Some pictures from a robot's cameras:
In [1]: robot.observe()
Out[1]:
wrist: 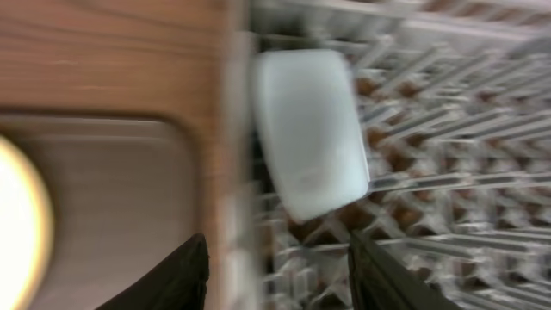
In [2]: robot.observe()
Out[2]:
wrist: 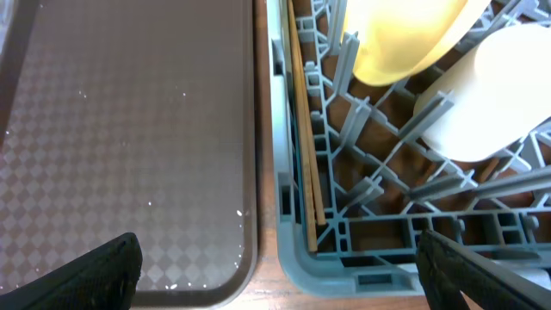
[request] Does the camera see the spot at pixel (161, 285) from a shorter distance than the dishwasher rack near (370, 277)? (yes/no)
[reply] no
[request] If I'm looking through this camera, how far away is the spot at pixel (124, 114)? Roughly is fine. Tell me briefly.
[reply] Somewhere near 298 millimetres.
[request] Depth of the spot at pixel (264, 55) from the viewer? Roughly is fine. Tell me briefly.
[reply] I'd say 303 millimetres.
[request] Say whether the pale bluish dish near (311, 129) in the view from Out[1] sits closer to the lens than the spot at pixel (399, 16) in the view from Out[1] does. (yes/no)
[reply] yes
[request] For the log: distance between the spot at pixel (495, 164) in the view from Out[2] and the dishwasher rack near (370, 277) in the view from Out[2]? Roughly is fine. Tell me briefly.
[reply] It's about 173 millimetres.
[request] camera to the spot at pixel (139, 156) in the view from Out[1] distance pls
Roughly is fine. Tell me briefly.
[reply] That's 239 millimetres.
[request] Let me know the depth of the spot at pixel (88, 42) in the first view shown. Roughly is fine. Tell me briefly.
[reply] Approximately 248 millimetres.
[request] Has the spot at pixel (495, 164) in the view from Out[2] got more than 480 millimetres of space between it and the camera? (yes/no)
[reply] no
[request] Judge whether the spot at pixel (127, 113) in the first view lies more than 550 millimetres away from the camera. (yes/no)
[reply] no
